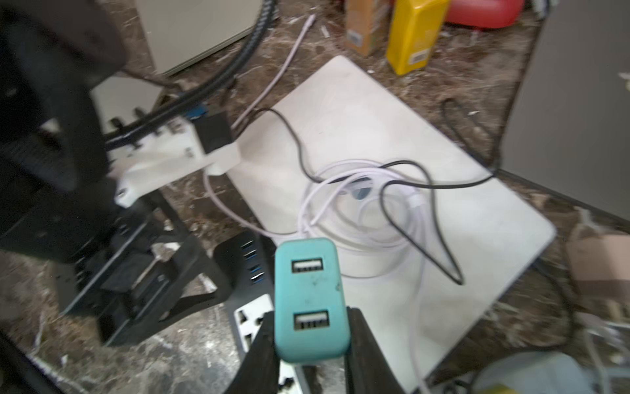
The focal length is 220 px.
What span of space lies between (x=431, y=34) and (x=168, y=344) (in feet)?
1.380

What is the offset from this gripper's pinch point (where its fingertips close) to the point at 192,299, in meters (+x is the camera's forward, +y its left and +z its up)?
(0.080, 0.097, -0.027)

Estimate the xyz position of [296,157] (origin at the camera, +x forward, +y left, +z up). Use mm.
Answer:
(262, 21, 42)

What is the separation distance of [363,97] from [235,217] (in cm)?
20.8

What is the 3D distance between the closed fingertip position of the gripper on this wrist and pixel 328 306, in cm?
2.8

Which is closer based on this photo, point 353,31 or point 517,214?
point 517,214

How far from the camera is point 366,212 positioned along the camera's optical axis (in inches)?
9.14

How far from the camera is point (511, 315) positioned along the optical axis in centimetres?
20.1

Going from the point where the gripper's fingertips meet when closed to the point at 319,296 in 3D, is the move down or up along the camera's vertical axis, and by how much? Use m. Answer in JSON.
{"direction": "up", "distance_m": 0.019}

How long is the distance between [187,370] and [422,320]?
0.754 feet

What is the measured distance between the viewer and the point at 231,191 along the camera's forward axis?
274 mm

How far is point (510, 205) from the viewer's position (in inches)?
8.56

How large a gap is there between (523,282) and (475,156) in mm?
126

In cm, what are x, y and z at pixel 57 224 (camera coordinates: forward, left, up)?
(11.9, 13.8, -1.4)

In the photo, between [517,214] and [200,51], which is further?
[200,51]

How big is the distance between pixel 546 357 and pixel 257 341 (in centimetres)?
23.6

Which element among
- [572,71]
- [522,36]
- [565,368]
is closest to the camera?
[565,368]

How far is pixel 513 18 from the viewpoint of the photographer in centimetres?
27.7

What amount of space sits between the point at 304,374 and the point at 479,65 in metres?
0.387

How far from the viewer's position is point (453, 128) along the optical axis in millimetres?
264

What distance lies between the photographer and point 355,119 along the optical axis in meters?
0.268

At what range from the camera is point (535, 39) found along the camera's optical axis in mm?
289

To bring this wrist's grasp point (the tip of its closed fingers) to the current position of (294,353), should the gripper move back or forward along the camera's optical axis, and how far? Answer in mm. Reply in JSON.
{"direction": "back", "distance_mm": 27}

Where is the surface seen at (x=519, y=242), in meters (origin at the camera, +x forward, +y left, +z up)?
(0.206, -0.193, -0.041)

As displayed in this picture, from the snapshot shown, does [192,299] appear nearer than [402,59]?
Yes

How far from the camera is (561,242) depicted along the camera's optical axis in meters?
0.213

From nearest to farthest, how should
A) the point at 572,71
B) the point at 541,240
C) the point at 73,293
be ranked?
the point at 73,293
the point at 541,240
the point at 572,71
